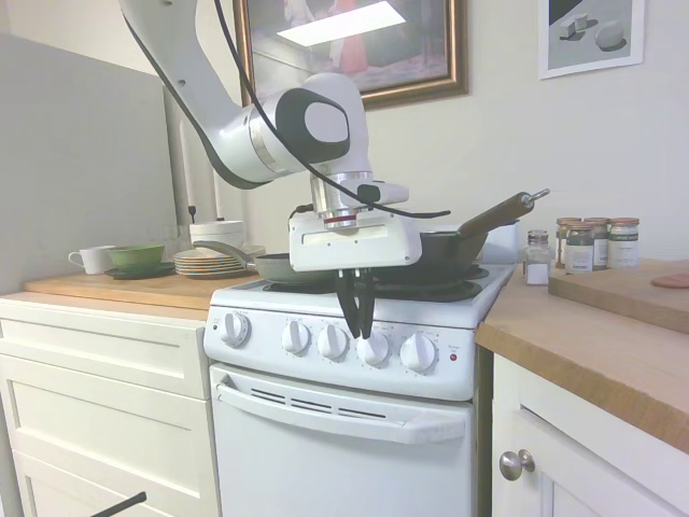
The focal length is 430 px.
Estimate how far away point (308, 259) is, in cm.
61.5
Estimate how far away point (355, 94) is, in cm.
55.6
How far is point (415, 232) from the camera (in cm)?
53.7
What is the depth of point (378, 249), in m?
0.548
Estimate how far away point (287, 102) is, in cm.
46.5
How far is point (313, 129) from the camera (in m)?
0.476
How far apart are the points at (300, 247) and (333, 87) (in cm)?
22.0
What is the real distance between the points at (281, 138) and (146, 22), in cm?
17.2
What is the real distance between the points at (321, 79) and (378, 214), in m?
0.185
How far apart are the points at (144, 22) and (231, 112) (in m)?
0.136
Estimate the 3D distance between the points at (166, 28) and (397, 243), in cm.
34.5
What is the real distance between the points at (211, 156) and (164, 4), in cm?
17.5
